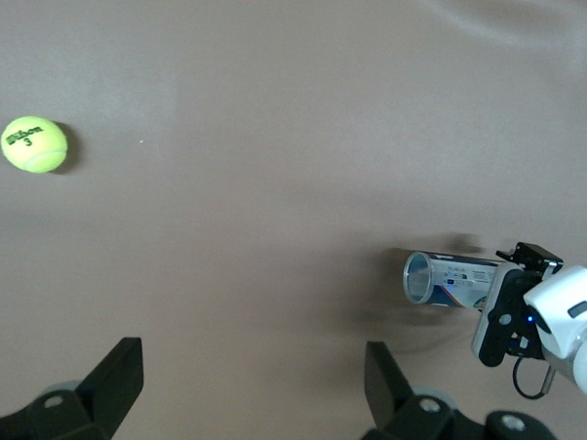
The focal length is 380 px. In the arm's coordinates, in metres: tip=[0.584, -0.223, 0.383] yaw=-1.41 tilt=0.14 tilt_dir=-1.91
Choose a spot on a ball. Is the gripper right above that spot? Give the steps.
Ball: at (34, 144)
Spot straight below the gripper: (237, 221)
Gap right in the picture ≈ -0.235 m
Gap up in the picture ≈ 0.110 m
Picture right, in the arm's axes = (cos(yaw), sin(yaw)) = (cos(-1.41), sin(-1.41)) = (0.160, -0.987)
Picture up, in the arm's axes = (-sin(yaw), cos(yaw)) = (0.987, 0.160)
Move = gap right × picture right + gap up × picture up = -0.235 × (0.160, -0.987) + 0.110 × (0.987, 0.160) = (0.071, 0.250) m
Target = tip + move = (0.584, -0.223) + (0.071, 0.250) = (0.655, 0.027) m
Length of the move = √(0.071² + 0.250²) = 0.260 m
Lined up (within 0.02 m)? 0.260 ≥ 0.02, so no
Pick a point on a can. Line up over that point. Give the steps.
Can: at (450, 282)
Spot straight below the gripper: (237, 221)
Gap right in the picture ≈ 0.278 m
Gap up in the picture ≈ -0.079 m
Picture right, in the arm's axes = (cos(yaw), sin(yaw)) = (cos(-1.41), sin(-1.41)) = (0.160, -0.987)
Picture up, in the arm's axes = (-sin(yaw), cos(yaw)) = (0.987, 0.160)
Move = gap right × picture right + gap up × picture up = 0.278 × (0.160, -0.987) + (-0.079) × (0.987, 0.160) = (-0.033, -0.287) m
Target = tip + move = (0.584, -0.223) + (-0.033, -0.287) = (0.551, -0.510) m
Length of the move = √((-0.033)² + (-0.287)²) = 0.289 m
Already lined up (within 0.02 m)? 0.289 ≥ 0.02, so no
